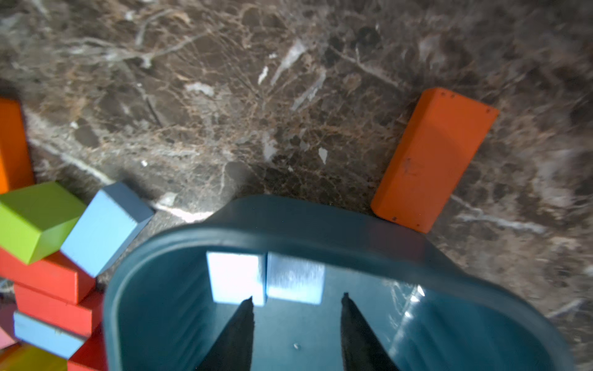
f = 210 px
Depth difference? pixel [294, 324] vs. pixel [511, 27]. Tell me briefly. About 0.061 meters.
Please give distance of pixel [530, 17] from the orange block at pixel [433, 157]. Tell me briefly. Straight line: 0.067 meters.
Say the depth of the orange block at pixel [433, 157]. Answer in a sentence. That's 0.098 meters.
